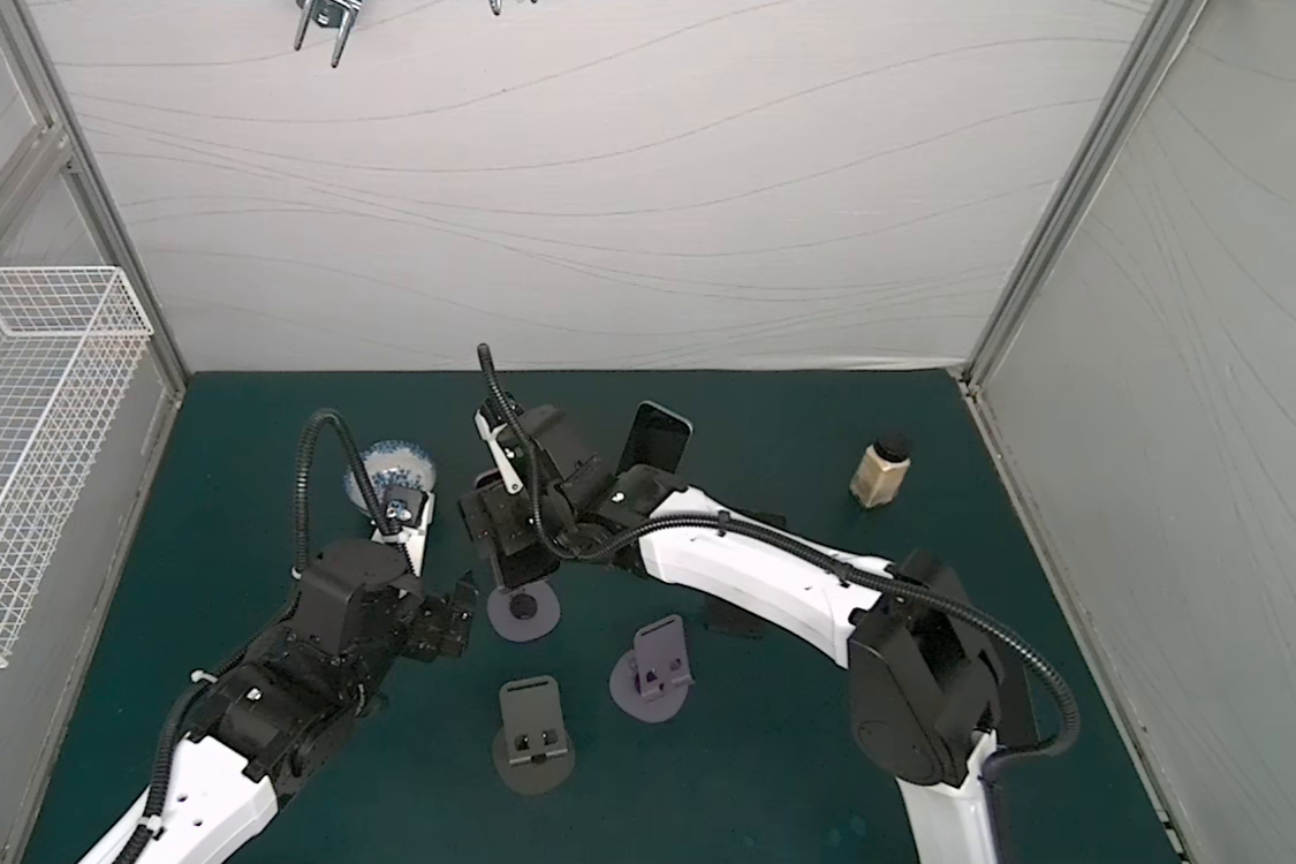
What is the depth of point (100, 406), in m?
0.74
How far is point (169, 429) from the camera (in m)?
1.20
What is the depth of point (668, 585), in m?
0.65
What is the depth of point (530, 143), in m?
0.98
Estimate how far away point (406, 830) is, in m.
0.87
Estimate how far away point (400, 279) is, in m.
1.13
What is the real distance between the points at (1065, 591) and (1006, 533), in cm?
9.6
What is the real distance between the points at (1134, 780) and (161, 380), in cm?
131.4
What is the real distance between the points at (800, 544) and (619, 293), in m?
0.66
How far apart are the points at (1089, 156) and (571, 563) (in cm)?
82.2
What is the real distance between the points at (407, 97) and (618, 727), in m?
0.73
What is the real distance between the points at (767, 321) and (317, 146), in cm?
64.5
